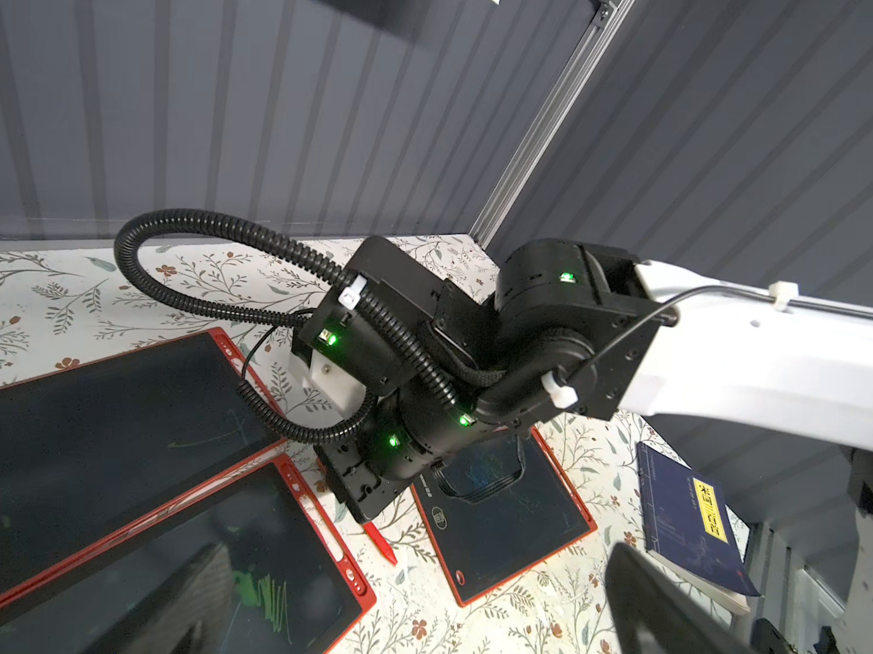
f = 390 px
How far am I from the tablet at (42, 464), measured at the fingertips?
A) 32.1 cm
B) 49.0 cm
A)
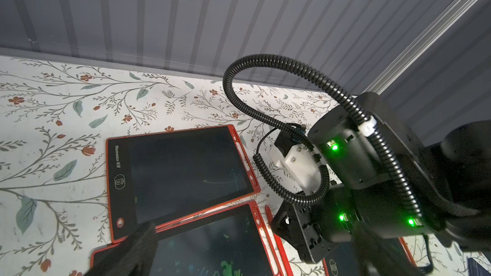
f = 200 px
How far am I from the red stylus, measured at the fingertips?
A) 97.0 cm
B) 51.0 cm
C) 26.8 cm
C)
